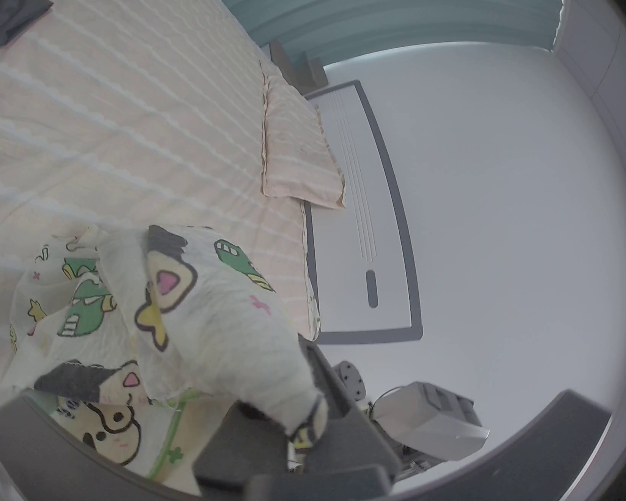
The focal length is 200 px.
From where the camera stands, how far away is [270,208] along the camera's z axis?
63.7 cm

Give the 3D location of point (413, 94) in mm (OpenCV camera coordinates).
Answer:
(611, -895, 893)

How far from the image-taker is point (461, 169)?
2.458ft

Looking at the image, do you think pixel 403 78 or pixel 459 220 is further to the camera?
pixel 403 78

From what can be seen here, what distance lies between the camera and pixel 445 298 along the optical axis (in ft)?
2.27

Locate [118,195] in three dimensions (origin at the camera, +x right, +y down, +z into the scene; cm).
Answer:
(-27.9, -7.7, 19.7)

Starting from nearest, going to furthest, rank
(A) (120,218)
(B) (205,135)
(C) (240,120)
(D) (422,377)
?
(A) (120,218) → (B) (205,135) → (C) (240,120) → (D) (422,377)

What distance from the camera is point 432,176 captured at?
0.80m

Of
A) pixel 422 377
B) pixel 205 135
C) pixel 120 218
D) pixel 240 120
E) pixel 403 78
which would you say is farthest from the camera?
pixel 403 78

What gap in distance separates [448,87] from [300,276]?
4.512 ft

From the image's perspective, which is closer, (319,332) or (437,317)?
(437,317)

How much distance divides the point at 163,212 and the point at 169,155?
115mm

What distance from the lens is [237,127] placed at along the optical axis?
0.50m

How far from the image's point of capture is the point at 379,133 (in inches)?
35.98

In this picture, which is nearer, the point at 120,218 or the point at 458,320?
the point at 120,218

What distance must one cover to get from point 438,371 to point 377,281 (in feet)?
1.47

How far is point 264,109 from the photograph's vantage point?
668 mm

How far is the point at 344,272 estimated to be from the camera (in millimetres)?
857

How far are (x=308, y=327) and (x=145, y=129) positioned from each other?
32.14 inches

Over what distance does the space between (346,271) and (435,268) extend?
369mm

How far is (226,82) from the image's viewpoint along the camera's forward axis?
0.46 metres

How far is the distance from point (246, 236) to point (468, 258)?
82.9 centimetres

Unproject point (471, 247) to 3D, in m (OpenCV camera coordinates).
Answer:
(0.648, -0.006, 0.688)
